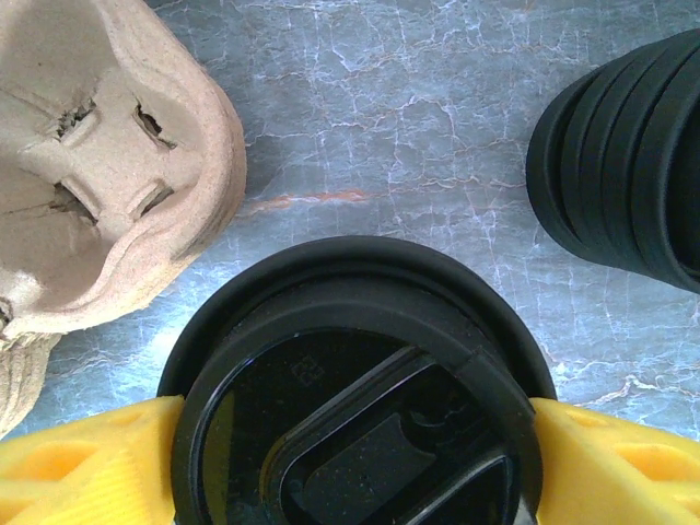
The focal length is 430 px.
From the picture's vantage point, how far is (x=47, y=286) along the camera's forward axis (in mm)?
149

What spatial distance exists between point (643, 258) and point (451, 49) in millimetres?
117

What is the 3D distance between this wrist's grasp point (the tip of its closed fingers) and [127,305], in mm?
91

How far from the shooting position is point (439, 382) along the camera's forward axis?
3.10 inches

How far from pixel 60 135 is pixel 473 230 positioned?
179mm

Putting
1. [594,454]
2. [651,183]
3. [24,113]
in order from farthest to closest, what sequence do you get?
1. [24,113]
2. [651,183]
3. [594,454]

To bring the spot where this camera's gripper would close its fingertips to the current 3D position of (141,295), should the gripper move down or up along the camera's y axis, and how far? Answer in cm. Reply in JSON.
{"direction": "up", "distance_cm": 2.3}

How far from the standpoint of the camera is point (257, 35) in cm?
19.0

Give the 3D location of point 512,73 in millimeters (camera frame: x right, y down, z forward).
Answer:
(70, -83, 189)

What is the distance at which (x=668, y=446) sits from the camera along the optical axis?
0.070 m

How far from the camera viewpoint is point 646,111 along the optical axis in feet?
0.429

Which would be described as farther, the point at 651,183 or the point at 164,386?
the point at 651,183

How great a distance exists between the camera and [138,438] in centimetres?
7.3

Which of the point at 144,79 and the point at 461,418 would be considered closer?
the point at 461,418

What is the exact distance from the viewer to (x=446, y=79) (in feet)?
0.624

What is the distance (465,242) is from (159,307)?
0.148 m

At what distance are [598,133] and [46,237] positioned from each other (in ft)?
0.662

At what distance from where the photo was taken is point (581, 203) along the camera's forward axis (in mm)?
159

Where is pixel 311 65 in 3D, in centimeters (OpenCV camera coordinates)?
(-1.9, -8.7, 19.1)

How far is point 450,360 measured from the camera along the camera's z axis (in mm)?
76

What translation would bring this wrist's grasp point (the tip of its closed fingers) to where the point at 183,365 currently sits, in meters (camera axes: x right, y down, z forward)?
(-0.038, -0.012, 0.001)

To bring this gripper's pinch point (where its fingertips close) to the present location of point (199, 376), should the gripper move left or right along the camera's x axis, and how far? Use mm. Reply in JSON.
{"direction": "left", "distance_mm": 29}

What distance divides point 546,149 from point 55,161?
20.2cm

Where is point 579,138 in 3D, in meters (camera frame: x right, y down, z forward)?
(0.083, -0.044, 0.156)

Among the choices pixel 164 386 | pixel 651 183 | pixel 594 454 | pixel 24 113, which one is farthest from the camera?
pixel 24 113

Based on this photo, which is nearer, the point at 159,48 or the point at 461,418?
the point at 461,418

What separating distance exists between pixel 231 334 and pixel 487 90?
0.162 m
